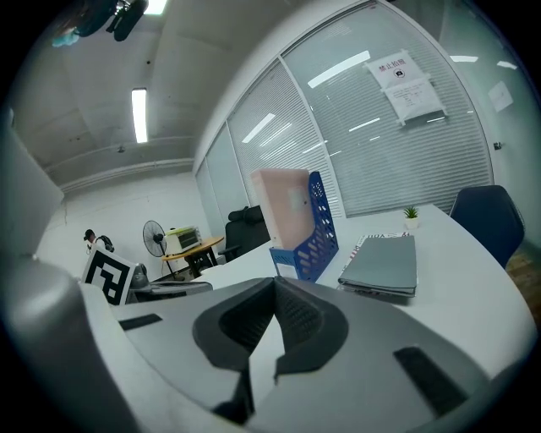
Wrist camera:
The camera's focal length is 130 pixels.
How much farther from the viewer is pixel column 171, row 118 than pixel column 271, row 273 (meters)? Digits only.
1.58
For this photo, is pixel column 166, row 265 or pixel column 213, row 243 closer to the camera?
pixel column 213, row 243
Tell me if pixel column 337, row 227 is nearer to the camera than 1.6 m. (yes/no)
yes
